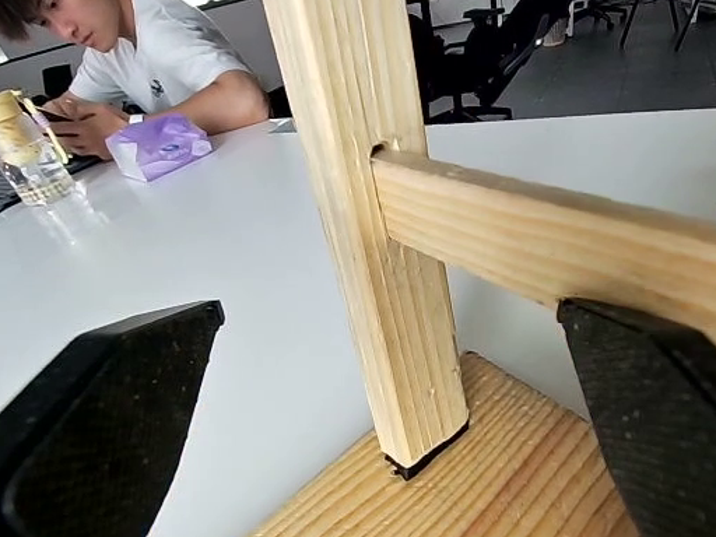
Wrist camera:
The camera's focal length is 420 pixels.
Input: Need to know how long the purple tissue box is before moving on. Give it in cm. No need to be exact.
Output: 13
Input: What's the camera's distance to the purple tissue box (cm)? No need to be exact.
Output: 64
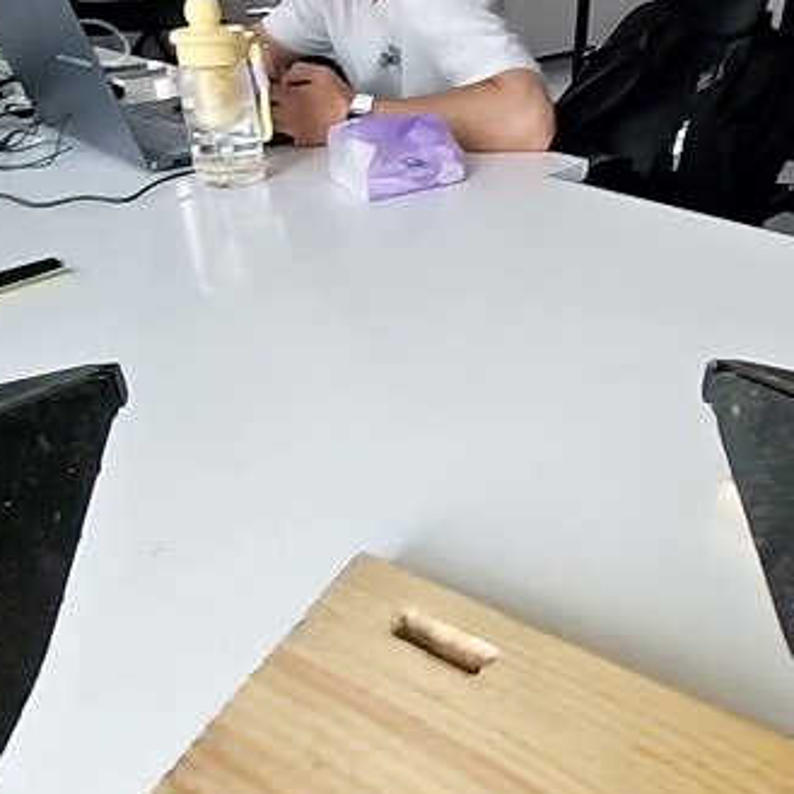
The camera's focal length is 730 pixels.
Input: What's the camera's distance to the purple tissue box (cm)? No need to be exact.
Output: 73
